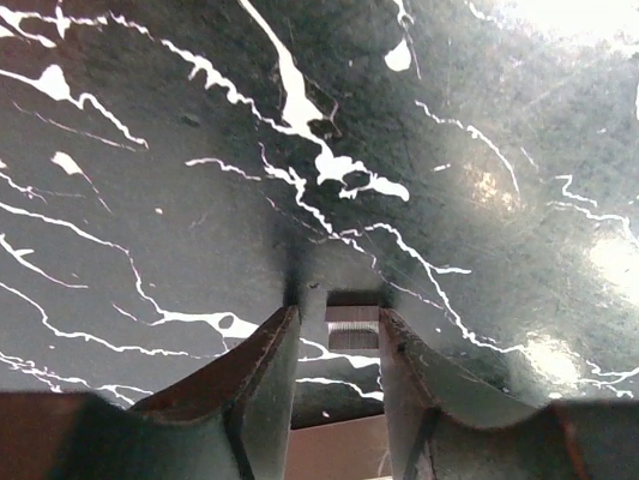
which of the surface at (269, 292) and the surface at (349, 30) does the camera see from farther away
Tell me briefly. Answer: The surface at (269, 292).
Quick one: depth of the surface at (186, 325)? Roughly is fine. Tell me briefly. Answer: Maybe 158mm.
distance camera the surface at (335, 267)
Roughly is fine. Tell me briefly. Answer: Estimated at 140mm.
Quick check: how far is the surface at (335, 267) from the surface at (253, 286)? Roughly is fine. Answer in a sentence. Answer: The distance is about 27mm.
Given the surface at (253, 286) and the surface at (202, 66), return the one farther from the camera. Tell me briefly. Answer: The surface at (253, 286).
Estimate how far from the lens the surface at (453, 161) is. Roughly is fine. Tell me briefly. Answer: 119mm.
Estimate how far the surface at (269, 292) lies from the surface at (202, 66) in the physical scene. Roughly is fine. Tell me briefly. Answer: Around 68mm.
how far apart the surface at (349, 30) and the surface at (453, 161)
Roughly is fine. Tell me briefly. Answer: approx 41mm
